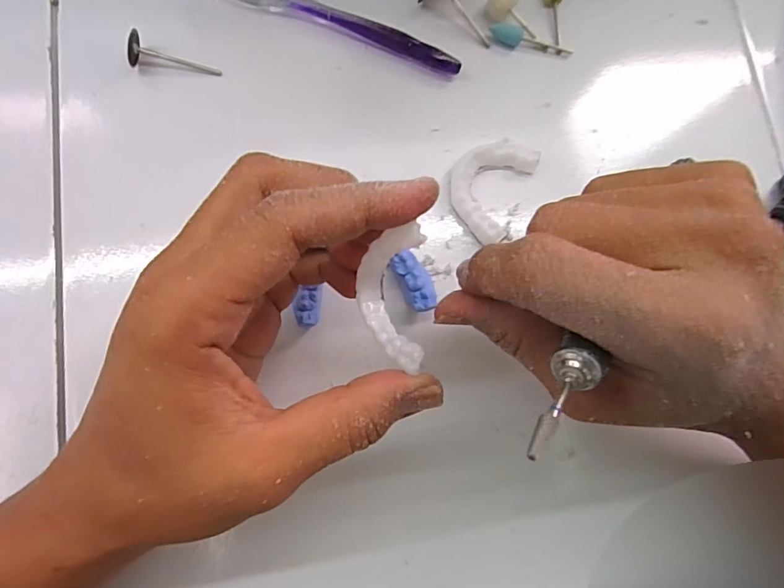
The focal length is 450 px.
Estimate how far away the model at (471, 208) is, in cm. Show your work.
Edge pixels: (524, 146), (482, 245)
Actual size ≈ 5.8 cm
Apparent size = √((524 − 482)² + (245 − 146)²) = 108 px
Distance = focal length × actual size / apparent size = 450 × 5.8 / 108 = 24.2 cm
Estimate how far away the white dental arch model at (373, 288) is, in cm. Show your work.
Edge pixels: (411, 221), (410, 374)
Actual size ≈ 5.6 cm
Apparent size = √((411 − 410)² + (374 − 221)²) = 153 px
Distance = focal length × actual size / apparent size = 450 × 5.6 / 153 = 16.5 cm
